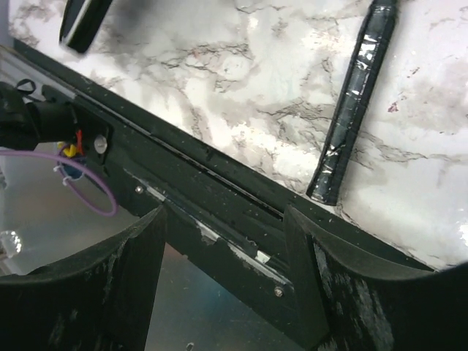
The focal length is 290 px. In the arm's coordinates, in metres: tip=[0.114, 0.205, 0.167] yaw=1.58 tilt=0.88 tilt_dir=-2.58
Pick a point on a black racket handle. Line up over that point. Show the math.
Black racket handle: pixel (377, 27)
Spot straight below the gripper: (309, 178)
Offset right in the image ≈ 0.051 m
Offset up in the image ≈ 0.120 m
Image right, in the arm's axes = (cos(yaw), sin(yaw)) = (cos(1.58), sin(1.58)) = (-0.009, 1.000)
Image up, in the arm's axes = (-sin(yaw), cos(yaw)) = (-1.000, -0.009)
Move = offset right · image right + offset up · image up = 0.051 · (-0.009, 1.000) + 0.120 · (-1.000, -0.009) = (-0.120, 0.050) m
New position = tip + move = (0.114, 0.205) + (-0.120, 0.050) = (-0.006, 0.255) m
Length of the move = √((-0.120)² + 0.050²) = 0.130 m
Lined up already (within 0.02 m)? 0.130 ≥ 0.02, so no
